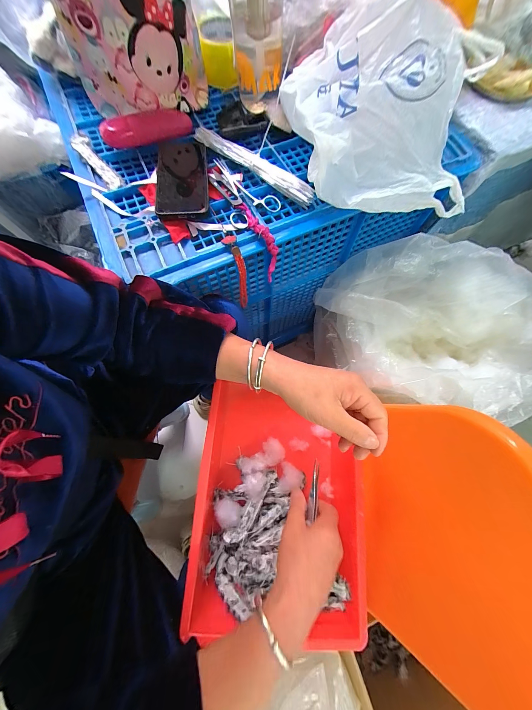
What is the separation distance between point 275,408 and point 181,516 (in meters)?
0.50

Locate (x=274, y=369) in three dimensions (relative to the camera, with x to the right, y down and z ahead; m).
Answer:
(0.010, 0.016, 0.261)

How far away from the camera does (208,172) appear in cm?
40.7

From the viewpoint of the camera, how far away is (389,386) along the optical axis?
0.46 metres

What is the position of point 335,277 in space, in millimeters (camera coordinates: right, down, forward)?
(153, -170, 525)

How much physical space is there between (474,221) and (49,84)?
89.9cm

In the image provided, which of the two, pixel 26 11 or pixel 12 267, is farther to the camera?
pixel 26 11

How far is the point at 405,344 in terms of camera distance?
61.5 cm

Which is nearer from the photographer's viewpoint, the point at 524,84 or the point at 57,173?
the point at 524,84

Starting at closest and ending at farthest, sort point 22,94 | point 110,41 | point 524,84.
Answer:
point 110,41 < point 524,84 < point 22,94

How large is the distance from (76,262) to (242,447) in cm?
37.1

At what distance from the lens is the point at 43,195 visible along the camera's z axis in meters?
0.66

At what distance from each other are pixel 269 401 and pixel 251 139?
489mm

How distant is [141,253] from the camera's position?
1.154ft

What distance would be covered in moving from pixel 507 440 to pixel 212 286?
0.44 m

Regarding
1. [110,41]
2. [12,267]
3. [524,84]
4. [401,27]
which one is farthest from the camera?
[524,84]

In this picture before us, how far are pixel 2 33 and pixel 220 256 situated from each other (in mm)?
502

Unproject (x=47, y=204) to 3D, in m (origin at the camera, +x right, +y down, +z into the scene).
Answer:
(-0.621, -0.429, 0.681)

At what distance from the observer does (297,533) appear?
29.4cm

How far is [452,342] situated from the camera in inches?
23.05

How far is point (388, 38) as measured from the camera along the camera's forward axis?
0.30 meters

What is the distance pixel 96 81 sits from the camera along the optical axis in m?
0.37

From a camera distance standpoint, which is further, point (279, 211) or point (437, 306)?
point (437, 306)
